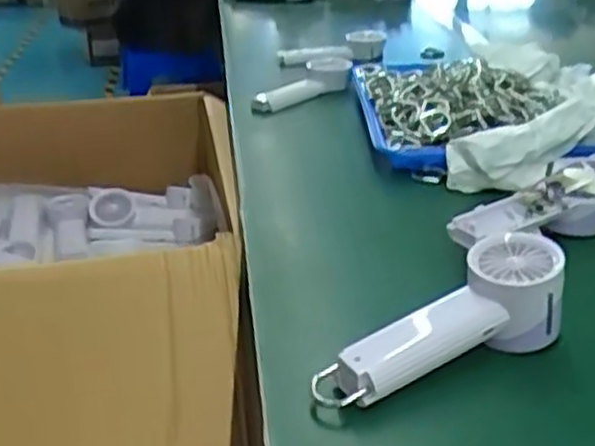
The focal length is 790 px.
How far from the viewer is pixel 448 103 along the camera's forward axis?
0.89 meters

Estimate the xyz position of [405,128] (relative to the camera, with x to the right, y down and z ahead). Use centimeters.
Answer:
(12.2, -10.7, 89.7)

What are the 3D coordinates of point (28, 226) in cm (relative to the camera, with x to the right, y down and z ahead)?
(-37.4, 0.5, 109.1)

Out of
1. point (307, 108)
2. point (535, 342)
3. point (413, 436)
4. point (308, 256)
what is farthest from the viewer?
point (307, 108)

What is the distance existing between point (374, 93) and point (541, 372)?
53.3 centimetres

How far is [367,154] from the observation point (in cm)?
87.6

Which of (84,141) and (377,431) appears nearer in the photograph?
(377,431)

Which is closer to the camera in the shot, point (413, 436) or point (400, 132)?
point (413, 436)

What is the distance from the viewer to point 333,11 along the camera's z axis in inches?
67.81

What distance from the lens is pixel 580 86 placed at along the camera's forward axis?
89.7 centimetres

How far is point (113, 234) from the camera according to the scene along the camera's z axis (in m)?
1.08

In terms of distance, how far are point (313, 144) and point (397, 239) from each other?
204 millimetres

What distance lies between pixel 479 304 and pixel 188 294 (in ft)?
0.94

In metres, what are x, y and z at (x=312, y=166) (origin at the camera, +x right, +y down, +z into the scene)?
(0.017, -0.064, 0.892)

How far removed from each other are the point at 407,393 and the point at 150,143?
683mm

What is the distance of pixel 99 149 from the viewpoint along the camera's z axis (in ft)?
3.61

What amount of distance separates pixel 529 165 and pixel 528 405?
1.119 ft

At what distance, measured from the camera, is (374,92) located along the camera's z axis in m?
1.00

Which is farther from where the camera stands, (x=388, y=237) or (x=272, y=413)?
(x=388, y=237)

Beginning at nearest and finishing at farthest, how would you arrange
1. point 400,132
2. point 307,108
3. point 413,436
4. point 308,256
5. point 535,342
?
point 413,436 < point 535,342 < point 308,256 < point 400,132 < point 307,108

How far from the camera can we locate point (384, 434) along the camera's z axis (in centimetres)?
48.9

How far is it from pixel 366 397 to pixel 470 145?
0.36 m

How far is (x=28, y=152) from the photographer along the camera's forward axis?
108.7 centimetres
